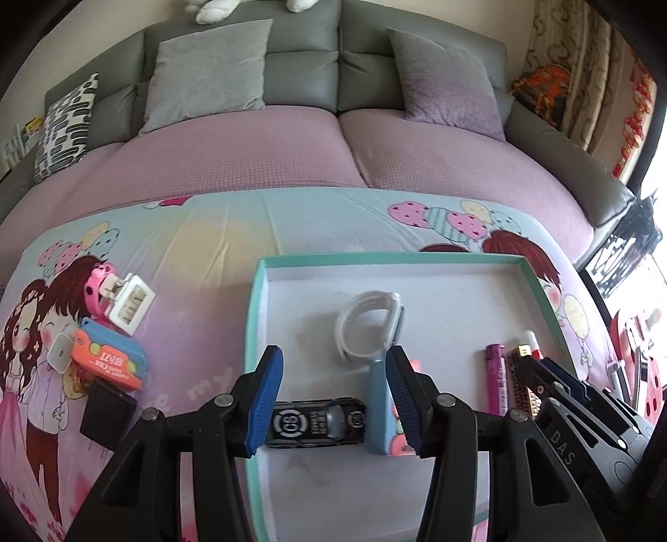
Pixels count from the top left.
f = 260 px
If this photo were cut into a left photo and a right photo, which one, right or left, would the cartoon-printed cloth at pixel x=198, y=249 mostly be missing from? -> right
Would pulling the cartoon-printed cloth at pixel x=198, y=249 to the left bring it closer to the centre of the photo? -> no
